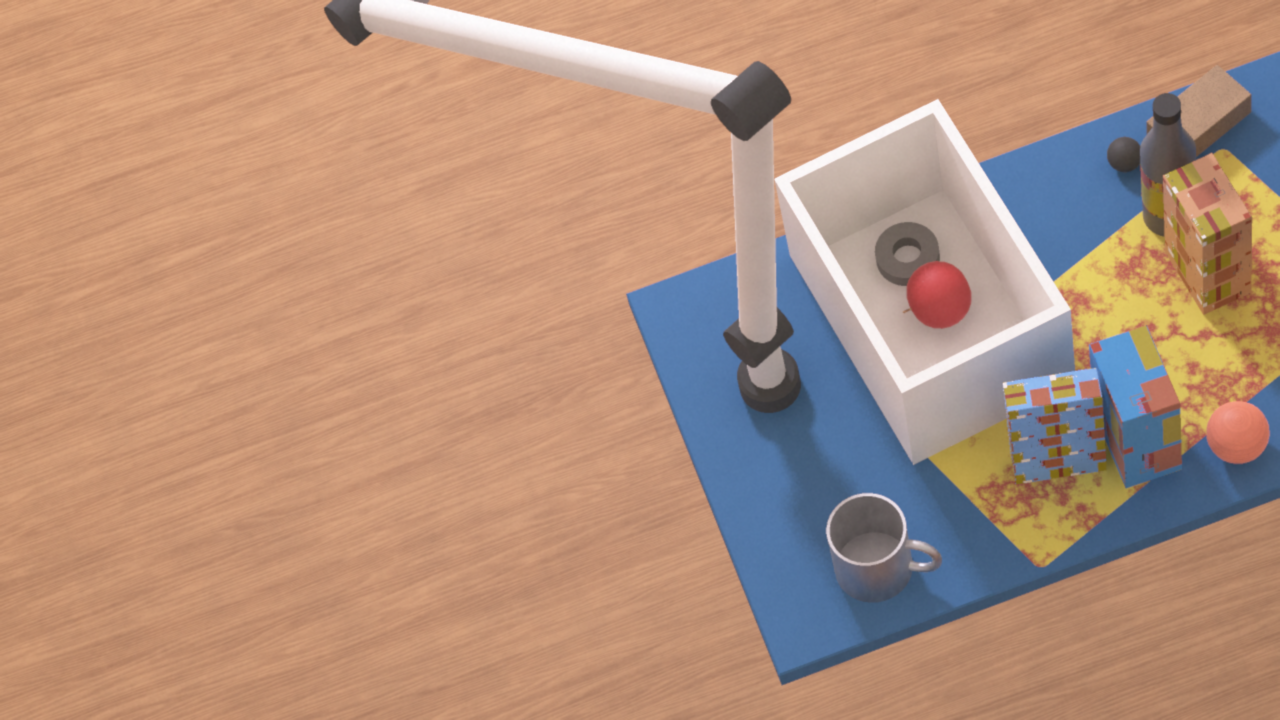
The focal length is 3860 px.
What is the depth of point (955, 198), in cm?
429.4
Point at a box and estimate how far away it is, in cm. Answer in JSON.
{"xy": [1208, 233], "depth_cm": 407.8}
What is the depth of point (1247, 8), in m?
5.387
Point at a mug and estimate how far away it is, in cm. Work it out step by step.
Pixel: (874, 548)
Edge pixels: (835, 509), (905, 586)
Apparent size = √((905 - 835)² + (586 - 509)²) = 104 px
Actual size ≈ 11.2 cm
Distance = focal length · actual size / apparent size = 3860 · 11.2 / 104 = 415.7 cm
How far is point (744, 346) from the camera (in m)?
4.112
